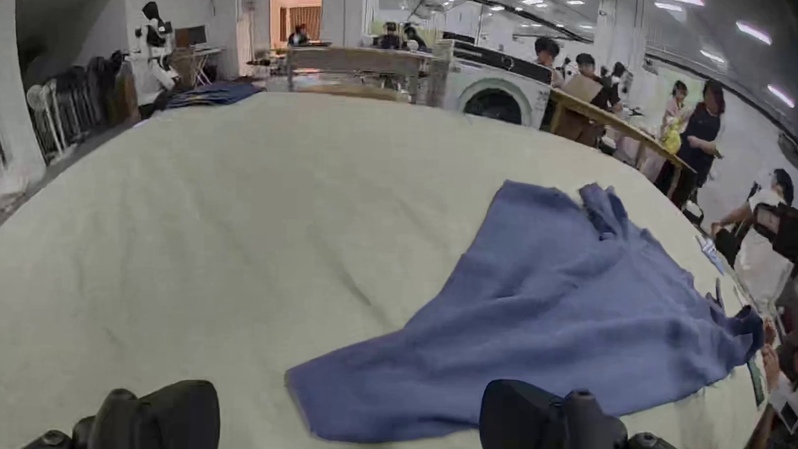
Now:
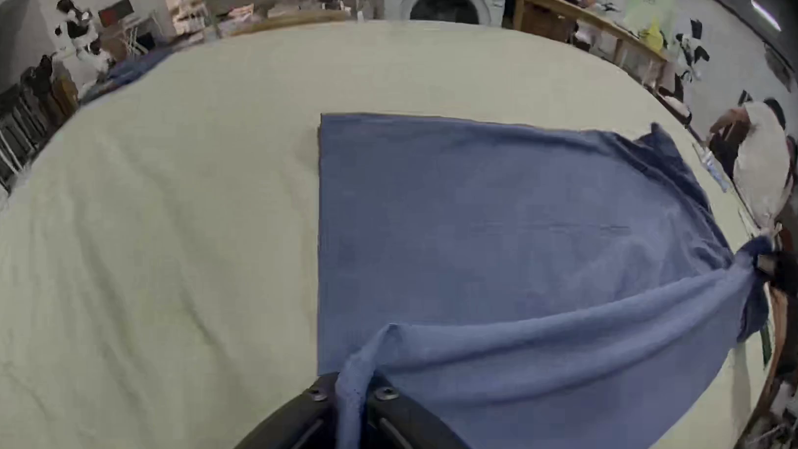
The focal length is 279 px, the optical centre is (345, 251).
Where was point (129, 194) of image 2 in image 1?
[259, 191]
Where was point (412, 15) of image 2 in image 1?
[465, 108]
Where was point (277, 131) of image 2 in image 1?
[393, 180]
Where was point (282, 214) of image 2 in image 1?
[413, 237]
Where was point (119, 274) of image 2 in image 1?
[259, 247]
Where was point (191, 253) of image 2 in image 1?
[340, 247]
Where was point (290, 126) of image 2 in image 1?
[403, 180]
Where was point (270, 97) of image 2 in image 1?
[379, 154]
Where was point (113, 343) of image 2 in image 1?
[253, 300]
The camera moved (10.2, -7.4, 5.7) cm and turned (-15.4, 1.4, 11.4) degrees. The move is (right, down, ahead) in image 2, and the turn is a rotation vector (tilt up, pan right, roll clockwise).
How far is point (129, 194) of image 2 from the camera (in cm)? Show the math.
In image 1: (259, 191)
Lens distortion: too large to triangulate
Depth by eye ≈ 24.6 cm
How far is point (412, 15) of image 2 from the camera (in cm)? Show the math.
In image 1: (465, 108)
Lens distortion: too large to triangulate
Depth by eye ≈ 95.8 cm
